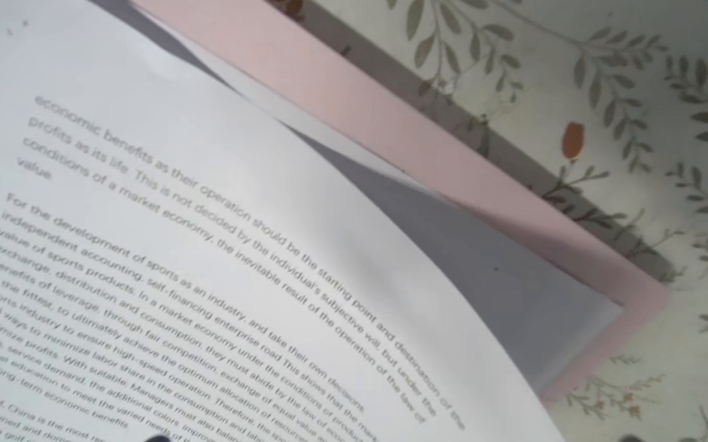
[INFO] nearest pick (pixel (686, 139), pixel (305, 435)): pixel (686, 139)
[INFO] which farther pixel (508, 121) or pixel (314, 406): pixel (314, 406)
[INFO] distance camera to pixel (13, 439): 18.6 cm
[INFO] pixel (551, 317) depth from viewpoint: 14.0 cm
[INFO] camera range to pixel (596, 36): 10.7 cm
